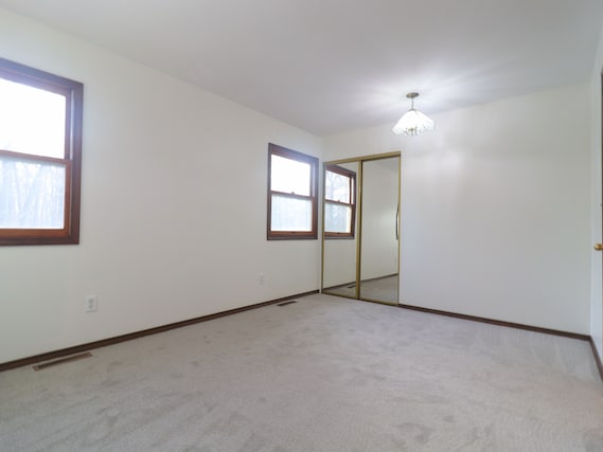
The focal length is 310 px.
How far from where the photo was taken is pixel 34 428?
1453mm

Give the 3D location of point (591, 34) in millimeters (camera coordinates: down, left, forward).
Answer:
(-1418, -2140, 2368)

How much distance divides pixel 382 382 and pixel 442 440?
0.56m

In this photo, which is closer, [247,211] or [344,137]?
[247,211]

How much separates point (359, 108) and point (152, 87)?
7.55 ft

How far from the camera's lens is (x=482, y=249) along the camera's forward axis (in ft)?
11.7

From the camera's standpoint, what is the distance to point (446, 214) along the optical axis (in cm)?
380

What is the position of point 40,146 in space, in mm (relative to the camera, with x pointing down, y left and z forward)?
(-598, 1968, 2223)

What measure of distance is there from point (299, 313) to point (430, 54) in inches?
115

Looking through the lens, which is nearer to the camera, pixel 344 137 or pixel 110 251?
pixel 110 251

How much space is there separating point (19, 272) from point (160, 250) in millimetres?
1032

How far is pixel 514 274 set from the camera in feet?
11.1

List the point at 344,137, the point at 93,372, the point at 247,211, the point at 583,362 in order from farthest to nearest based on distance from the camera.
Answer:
the point at 344,137, the point at 247,211, the point at 583,362, the point at 93,372

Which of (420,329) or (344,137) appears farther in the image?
(344,137)

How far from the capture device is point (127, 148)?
2.64m

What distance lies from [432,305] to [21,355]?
158 inches

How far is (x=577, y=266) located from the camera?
308 cm

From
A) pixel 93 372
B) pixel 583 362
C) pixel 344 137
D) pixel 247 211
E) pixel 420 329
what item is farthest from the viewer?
pixel 344 137

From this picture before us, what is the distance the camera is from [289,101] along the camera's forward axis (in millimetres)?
3566

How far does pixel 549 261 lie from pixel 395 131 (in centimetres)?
203

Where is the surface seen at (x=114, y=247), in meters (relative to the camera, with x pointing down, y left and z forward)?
(0.18, 1.61, 2.57)

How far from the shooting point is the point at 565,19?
86.3 inches

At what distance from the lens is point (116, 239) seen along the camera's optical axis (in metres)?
2.58
